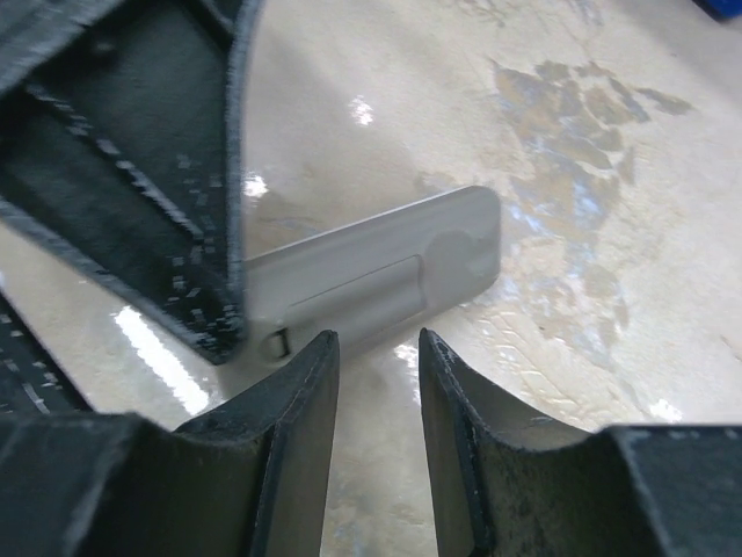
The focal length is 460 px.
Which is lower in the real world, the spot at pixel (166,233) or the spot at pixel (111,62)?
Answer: spot at pixel (166,233)
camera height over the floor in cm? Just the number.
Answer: 20.7
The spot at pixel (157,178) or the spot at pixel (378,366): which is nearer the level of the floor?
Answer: spot at pixel (378,366)
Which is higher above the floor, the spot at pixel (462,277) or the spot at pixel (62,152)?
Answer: spot at pixel (62,152)
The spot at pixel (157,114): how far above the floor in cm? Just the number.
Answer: 11.5
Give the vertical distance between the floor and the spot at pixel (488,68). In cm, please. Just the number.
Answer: 0.0
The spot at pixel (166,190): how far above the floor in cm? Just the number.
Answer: 10.5
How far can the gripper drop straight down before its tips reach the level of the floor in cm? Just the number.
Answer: 5.9
